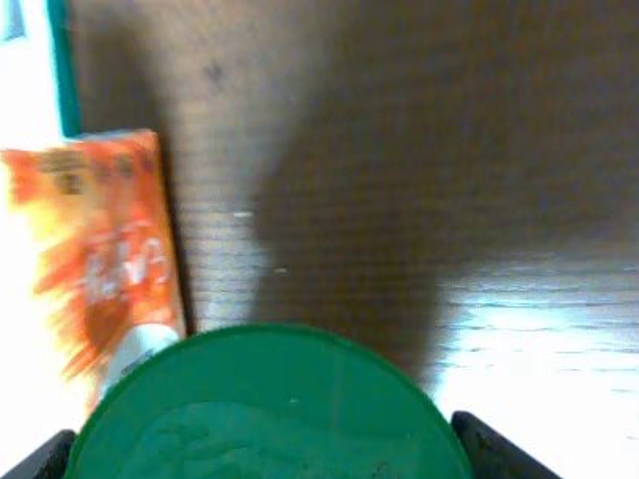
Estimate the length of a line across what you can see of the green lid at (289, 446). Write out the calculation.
Physical span ≈ 5.7 cm
Endpoints: (74, 446), (459, 446)
Apparent span = 459 - 74 = 385 px
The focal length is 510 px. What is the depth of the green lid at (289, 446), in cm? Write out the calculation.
Depth = focal length × physical span / apparent span = 510 × 5.7 / 385 = 7.6 cm
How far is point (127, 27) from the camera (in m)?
0.130
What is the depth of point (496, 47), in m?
0.100
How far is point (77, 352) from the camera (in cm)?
11.5
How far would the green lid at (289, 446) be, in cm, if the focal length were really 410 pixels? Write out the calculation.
Depth = focal length × physical span / apparent span = 410 × 5.7 / 385 = 6.1 cm
